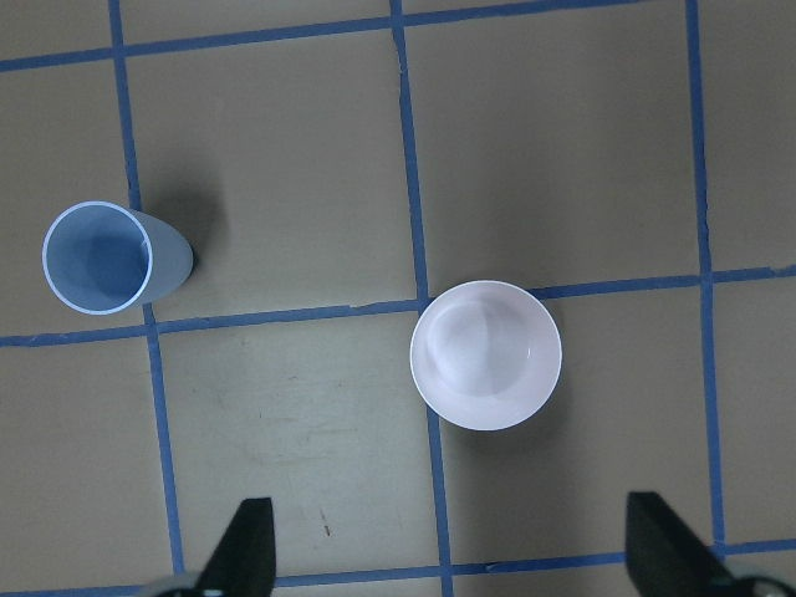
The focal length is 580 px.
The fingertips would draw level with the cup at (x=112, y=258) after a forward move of 32.1 centimetres.
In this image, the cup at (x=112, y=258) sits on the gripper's left.
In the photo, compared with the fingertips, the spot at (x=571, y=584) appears lower.
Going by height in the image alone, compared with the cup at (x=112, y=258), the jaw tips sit lower.
